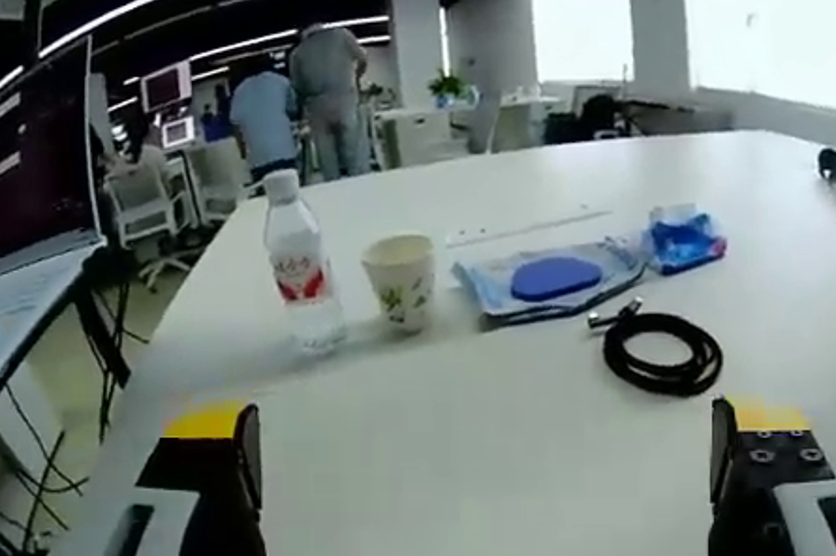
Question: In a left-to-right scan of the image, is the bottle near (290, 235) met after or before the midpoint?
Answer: before

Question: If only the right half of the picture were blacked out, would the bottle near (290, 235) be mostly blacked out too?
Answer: no

